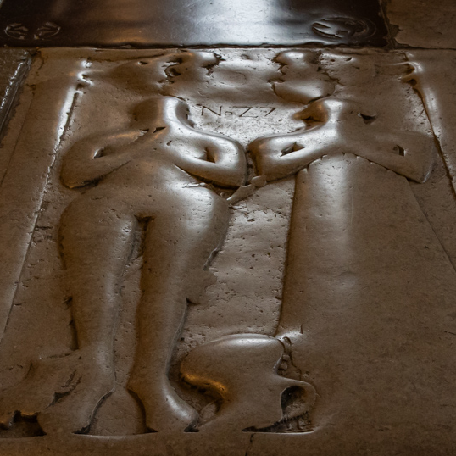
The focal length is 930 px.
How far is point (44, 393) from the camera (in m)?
1.789
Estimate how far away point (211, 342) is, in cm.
187.1
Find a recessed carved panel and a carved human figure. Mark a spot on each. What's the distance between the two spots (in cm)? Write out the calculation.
Recessed carved panel: at (241, 253), depth ~ 206.3 cm
Carved human figure: at (171, 254), depth ~ 201.2 cm
Gap across the image ~ 15.1 cm
Depth gap = 206.3 - 201.2 = 5.1 cm
Straight-line distance = sqrt(gap across the image**2 + depth gap**2) = sqrt(15.1**2 + 5.1**2) = 15.9 cm
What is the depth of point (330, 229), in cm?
209.6
